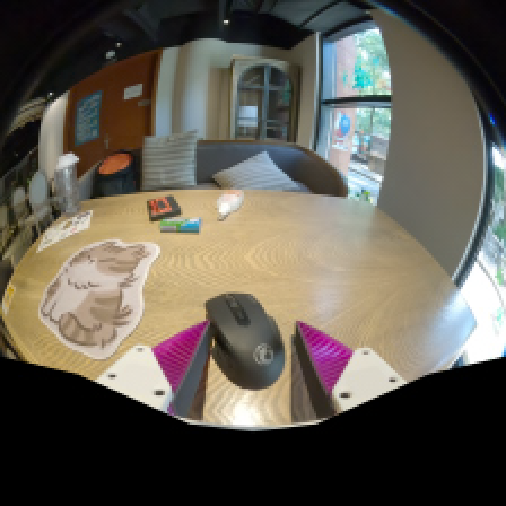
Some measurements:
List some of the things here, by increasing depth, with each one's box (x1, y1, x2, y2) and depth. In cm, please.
- green and blue box: [158, 217, 201, 233], 37.4 cm
- black and red box: [147, 197, 181, 221], 44.8 cm
- white plastic bottle: [217, 190, 244, 221], 47.6 cm
- black and orange backpack: [93, 149, 136, 197], 100.9 cm
- striped pillow: [140, 131, 199, 190], 120.8 cm
- striped pillow: [212, 151, 298, 192], 121.1 cm
- gray sofa: [79, 140, 348, 201], 125.8 cm
- wooden glass cabinet: [230, 56, 298, 142], 172.8 cm

